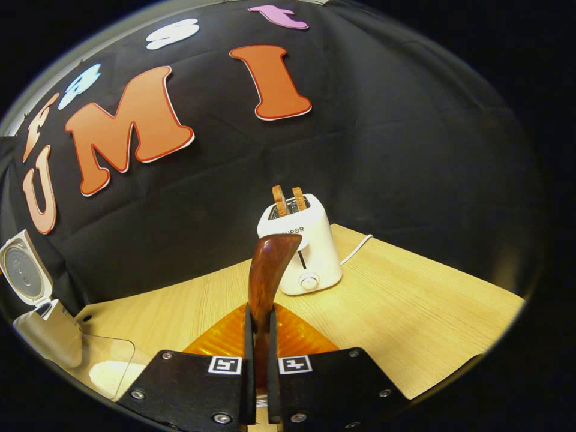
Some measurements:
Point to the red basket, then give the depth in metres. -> I can't answer that: there isn't a red basket in the photo.
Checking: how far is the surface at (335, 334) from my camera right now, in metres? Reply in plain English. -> Maybe 0.231m.
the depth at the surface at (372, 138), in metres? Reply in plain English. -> Estimated at 0.493m.
